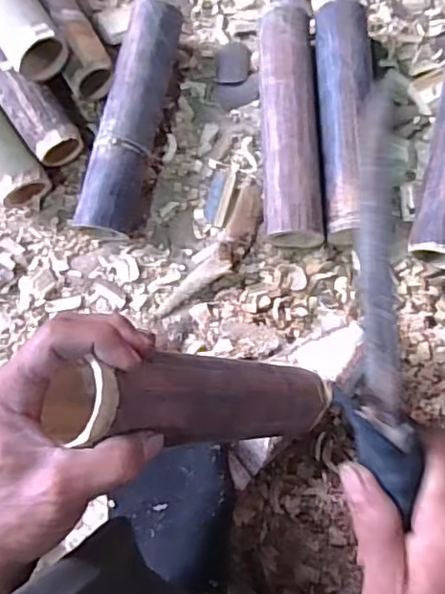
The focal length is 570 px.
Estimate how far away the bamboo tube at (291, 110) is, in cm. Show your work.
Edges: (282, 0), (295, 248)
Physical size ≈ 27.1 cm
Size in the image = √((295 − 282)² + (248 − 0)²) = 248 px
Depth = focal length × physical size / size in the image = 570 × 27.1 / 248 = 62.3 cm
